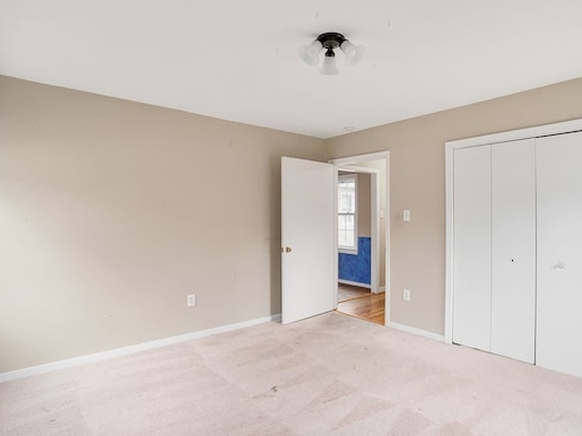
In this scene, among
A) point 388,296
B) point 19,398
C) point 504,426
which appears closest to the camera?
point 504,426

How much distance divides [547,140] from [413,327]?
2218 mm

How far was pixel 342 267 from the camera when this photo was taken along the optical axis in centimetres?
633

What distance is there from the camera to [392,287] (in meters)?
3.84

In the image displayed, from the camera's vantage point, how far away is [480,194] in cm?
310

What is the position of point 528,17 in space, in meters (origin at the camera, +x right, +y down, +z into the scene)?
(1.29, -1.09, 1.75)

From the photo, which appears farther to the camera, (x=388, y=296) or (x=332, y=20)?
(x=388, y=296)

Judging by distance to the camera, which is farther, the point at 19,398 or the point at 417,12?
the point at 19,398

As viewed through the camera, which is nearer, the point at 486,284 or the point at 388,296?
the point at 486,284

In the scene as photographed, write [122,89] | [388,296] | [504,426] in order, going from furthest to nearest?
[388,296] → [122,89] → [504,426]

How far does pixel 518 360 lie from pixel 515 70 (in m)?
2.42

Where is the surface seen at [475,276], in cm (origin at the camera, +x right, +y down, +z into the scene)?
(177, 56, 315)

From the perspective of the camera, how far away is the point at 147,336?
11.1ft

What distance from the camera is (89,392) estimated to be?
8.50 feet

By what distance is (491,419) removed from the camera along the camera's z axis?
208 centimetres

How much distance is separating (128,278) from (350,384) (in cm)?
219

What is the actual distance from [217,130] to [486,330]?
11.1 feet

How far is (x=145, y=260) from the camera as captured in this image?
3358 mm

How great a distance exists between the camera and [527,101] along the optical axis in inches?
110

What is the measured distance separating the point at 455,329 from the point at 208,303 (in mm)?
2568

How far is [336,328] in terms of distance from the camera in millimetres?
3881

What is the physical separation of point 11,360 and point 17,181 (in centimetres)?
140

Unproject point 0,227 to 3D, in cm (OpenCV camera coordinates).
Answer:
(-219, 7, 274)
